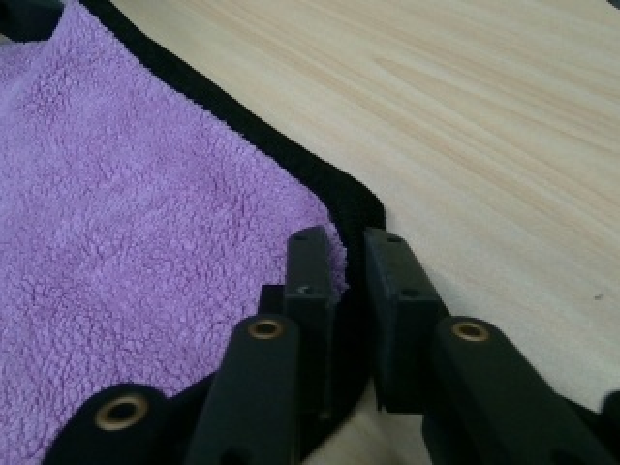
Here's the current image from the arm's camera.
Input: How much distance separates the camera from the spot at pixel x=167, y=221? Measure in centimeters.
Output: 10.4 centimeters
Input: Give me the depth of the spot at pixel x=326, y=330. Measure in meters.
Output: 0.072 meters
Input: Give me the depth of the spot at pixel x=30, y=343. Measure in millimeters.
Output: 90 millimeters
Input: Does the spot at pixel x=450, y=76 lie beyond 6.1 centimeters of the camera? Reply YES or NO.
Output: YES
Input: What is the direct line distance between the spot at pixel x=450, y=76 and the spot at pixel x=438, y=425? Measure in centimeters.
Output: 12.4 centimeters
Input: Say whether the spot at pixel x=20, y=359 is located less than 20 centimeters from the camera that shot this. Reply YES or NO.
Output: YES
